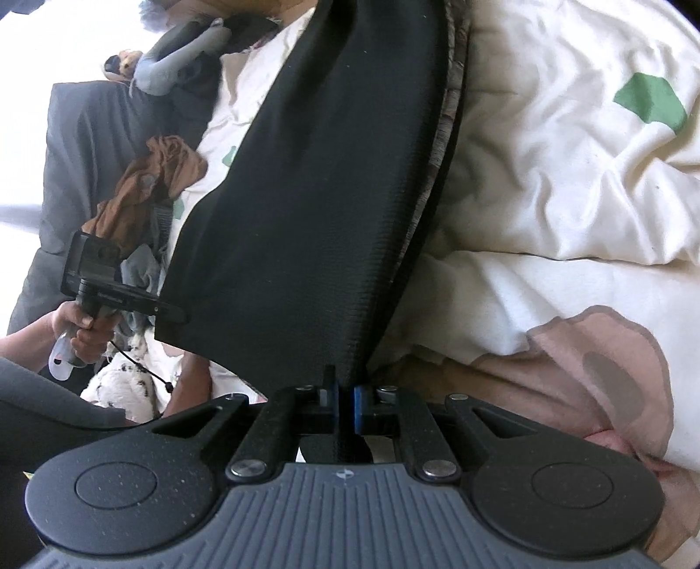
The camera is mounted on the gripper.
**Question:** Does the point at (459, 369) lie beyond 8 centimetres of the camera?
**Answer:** Yes.

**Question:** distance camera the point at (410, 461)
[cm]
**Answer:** Estimated at 6.1 centimetres.

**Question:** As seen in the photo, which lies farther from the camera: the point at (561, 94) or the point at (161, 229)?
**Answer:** Looks like the point at (161, 229).

